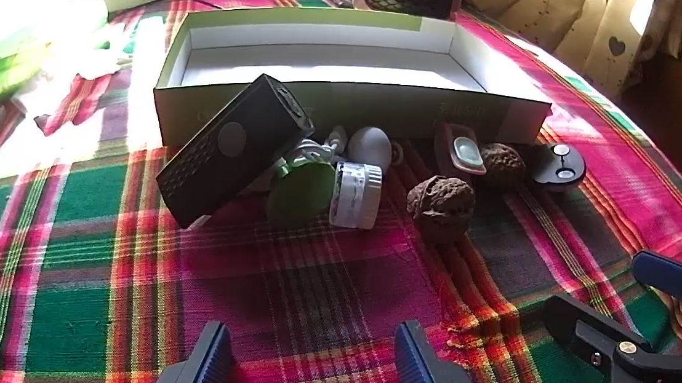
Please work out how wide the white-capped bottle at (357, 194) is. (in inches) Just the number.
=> 0.7
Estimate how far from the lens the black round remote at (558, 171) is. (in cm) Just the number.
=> 18.5
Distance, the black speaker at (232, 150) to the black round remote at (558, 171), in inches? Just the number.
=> 7.1
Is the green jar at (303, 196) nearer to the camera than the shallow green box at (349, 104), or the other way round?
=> green jar
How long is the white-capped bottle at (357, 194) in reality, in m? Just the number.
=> 0.027
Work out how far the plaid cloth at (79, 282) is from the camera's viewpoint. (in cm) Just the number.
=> 13.4
